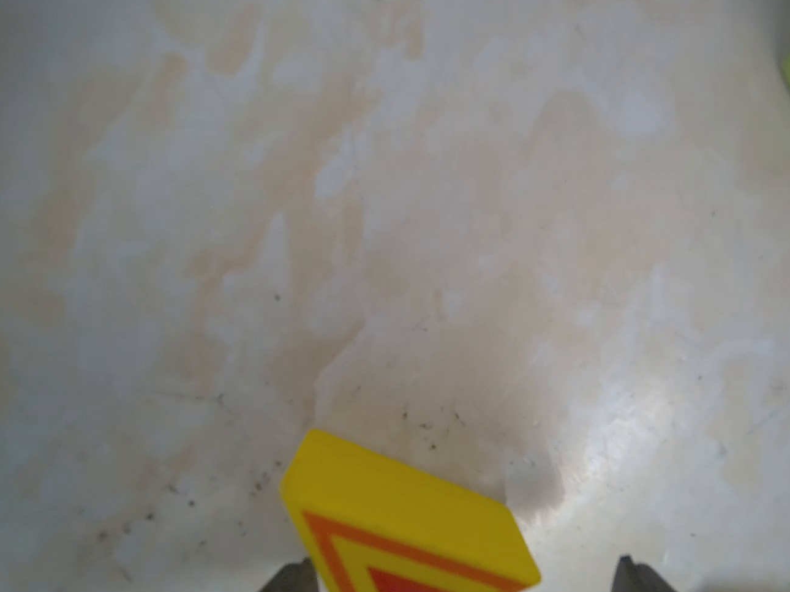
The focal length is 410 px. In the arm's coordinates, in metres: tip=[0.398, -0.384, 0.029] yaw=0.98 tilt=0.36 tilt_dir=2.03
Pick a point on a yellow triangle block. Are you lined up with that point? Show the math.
Yellow triangle block: at (404, 545)
Going straight down, the gripper lands at: (447, 550)
Offset right in the picture ~ -0.012 m
Offset up in the picture ~ 0.020 m
Picture right, in the arm's axes = (cos(yaw), sin(yaw)) = (cos(0.98), sin(0.98)) = (0.557, 0.830)
Picture up, in the arm's axes = (-sin(yaw), cos(yaw)) = (-0.830, 0.557)
Move = offset right * picture right + offset up * picture up = -0.012 * (0.557, 0.830) + 0.020 * (-0.830, 0.557) = (-0.023, 0.001) m
Target = tip + move = (0.398, -0.384) + (-0.023, 0.001) = (0.375, -0.383) m
Distance to move = sqrt((-0.023)**2 + 0.001**2) = 0.023 m
Lined up (within 0.02 m)? 0.023 >= 0.02, so no
